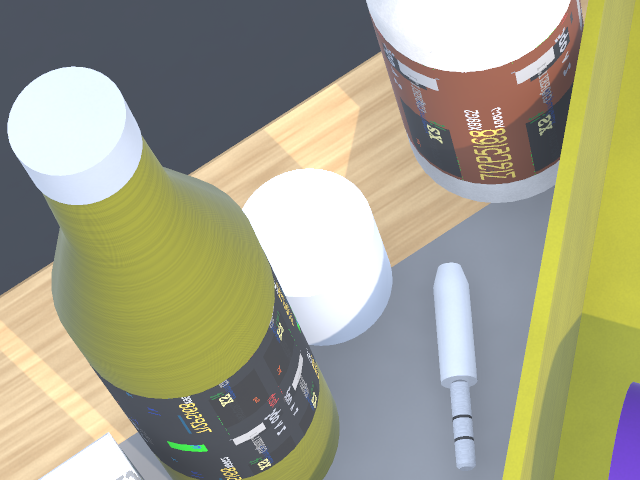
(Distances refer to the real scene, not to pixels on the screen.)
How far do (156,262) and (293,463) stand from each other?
0.14m

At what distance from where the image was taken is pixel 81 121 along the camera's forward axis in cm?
57.9

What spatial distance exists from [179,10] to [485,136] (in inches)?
24.57

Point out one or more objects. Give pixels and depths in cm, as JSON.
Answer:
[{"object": "cylinder", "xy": [323, 252], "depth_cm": 76.2}, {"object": "bottle", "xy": [170, 294], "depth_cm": 63.2}]

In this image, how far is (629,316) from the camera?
2.552ft

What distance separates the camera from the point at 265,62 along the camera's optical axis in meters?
1.46

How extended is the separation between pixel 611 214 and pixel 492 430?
0.09m

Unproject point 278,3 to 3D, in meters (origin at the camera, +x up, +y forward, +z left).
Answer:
(0.142, 1.414, 0.025)

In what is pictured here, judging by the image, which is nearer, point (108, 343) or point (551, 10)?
point (108, 343)

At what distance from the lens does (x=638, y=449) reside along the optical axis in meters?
0.68

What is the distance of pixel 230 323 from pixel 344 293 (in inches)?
4.64

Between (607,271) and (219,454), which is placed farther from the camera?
(607,271)

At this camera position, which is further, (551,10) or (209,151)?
(209,151)

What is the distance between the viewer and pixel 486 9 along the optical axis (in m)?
0.70

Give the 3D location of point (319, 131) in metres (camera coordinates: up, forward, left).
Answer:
(0.038, 0.829, 0.000)

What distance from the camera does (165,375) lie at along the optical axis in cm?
65.5

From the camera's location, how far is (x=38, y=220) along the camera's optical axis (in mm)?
1455

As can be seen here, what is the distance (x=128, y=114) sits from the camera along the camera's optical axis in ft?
1.90
